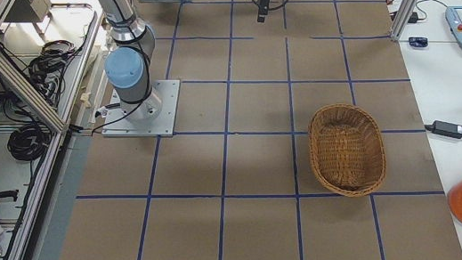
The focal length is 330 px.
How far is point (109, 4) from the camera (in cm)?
96.0
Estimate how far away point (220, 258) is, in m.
0.969
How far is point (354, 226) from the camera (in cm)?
101.3
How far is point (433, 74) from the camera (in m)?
1.411
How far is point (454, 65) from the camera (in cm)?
144.3
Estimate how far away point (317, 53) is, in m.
1.377
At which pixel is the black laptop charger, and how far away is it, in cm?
(454, 130), 124.8 cm
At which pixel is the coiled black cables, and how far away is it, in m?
(27, 142), 1.992 m
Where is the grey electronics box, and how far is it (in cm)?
(33, 4), 220.3 cm
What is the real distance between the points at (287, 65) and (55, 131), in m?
1.475
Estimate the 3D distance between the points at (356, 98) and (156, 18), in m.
0.950
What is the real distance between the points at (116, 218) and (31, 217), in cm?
102.3
